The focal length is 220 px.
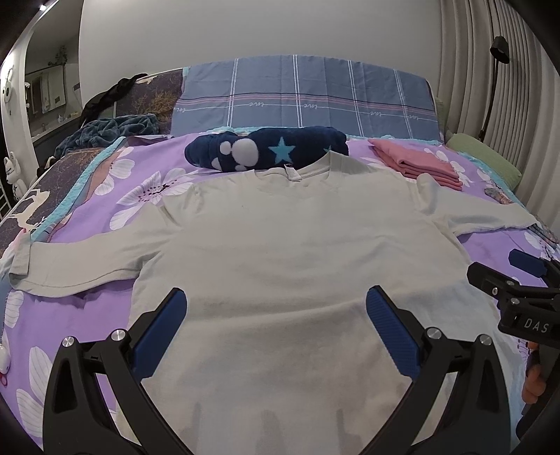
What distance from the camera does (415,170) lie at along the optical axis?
402 millimetres

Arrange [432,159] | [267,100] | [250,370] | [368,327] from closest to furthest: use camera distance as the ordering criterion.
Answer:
[250,370]
[368,327]
[432,159]
[267,100]

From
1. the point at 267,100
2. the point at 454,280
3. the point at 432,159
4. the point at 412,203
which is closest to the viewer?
the point at 454,280

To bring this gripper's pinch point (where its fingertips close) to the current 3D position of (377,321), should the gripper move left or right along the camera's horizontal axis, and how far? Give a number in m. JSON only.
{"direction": "right", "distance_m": 0.052}

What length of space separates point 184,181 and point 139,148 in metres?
0.303

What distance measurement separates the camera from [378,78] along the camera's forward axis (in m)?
0.907

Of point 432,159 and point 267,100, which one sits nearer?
point 432,159

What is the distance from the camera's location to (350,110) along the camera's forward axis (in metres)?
0.921

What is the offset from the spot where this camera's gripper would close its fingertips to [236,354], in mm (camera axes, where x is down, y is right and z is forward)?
(70, -34, 23)

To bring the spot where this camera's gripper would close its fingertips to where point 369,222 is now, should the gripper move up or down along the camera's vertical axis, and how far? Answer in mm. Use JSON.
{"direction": "up", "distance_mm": 42}

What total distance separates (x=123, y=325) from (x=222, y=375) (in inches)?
4.97

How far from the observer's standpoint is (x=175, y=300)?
0.095 m

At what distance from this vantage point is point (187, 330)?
0.547ft

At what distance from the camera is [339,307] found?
0.187m

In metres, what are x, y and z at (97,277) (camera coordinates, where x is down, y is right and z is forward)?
(0.068, -0.246, 0.210)

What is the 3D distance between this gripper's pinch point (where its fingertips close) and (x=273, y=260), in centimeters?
10.8

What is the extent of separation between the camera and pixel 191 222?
291 millimetres

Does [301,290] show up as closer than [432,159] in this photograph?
Yes

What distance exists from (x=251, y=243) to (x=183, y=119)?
2.750ft

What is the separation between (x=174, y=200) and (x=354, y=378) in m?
0.359

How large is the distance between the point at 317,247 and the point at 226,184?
21.5 cm

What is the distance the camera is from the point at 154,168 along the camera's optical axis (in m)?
0.515

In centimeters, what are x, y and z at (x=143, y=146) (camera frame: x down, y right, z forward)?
(-26.6, -44.1, 56.8)

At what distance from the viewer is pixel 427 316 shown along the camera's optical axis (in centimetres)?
17.0

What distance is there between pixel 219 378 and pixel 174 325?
0.086m

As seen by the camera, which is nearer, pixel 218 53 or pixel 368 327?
pixel 368 327

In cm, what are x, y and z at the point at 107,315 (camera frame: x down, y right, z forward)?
(10.2, -19.8, 17.6)
